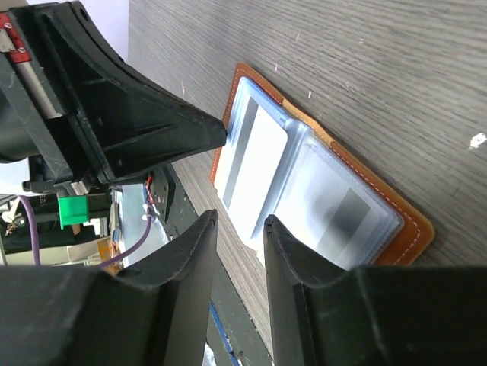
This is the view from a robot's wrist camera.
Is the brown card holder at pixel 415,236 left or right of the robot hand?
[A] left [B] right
B

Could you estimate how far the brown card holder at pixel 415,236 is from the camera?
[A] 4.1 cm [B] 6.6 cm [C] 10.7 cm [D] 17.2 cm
C

